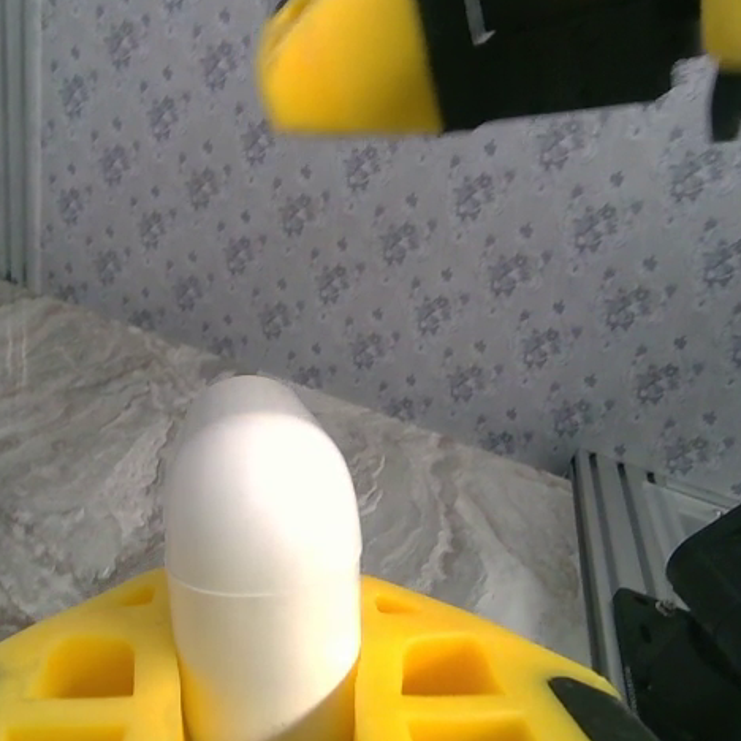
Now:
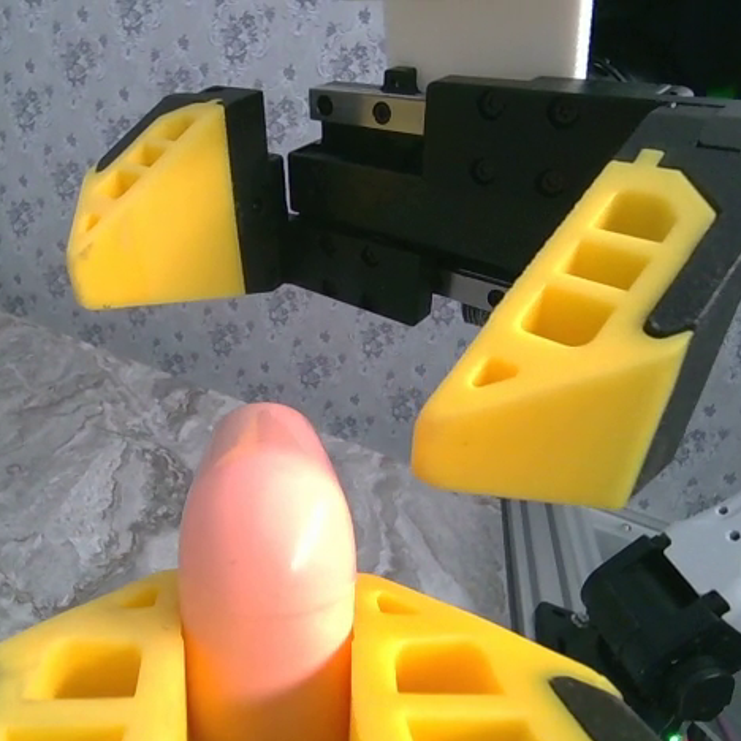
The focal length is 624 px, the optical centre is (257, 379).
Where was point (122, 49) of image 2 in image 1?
[165, 28]
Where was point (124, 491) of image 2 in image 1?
[168, 468]
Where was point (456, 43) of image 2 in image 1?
out of view
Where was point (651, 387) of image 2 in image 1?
moved
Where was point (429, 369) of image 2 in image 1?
[490, 345]
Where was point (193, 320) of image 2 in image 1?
[242, 302]
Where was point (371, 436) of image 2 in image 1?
[429, 417]
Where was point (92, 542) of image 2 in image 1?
[135, 516]
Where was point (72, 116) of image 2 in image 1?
[117, 99]
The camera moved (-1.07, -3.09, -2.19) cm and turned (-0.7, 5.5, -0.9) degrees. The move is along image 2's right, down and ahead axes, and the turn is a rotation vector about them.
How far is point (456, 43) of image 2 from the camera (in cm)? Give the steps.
In image 1: out of view, so can't triangulate
Depth by eye ≈ 15.6 cm
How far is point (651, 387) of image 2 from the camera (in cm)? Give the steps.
In image 1: it moved, so can't triangulate
Depth by eye ≈ 8.7 cm
